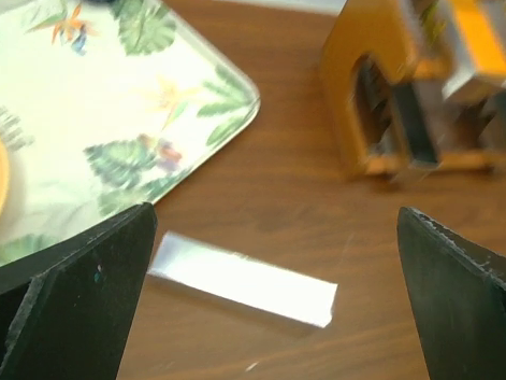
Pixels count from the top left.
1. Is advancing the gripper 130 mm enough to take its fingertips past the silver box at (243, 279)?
yes
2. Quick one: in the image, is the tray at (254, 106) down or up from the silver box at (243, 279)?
up
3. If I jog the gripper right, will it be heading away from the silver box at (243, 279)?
yes
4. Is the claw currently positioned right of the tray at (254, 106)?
yes
